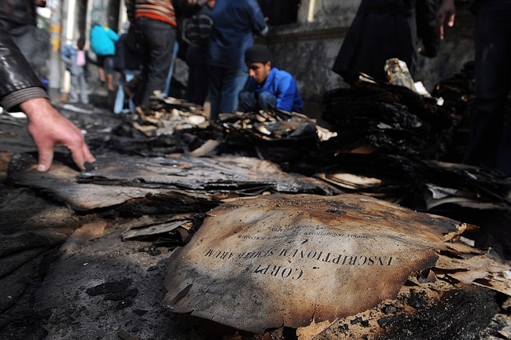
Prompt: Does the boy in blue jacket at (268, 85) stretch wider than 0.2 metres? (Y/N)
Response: Y

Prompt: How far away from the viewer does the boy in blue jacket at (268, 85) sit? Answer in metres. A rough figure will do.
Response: 3.2 metres

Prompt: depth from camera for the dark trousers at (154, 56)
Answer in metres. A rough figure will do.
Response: 3.8 metres

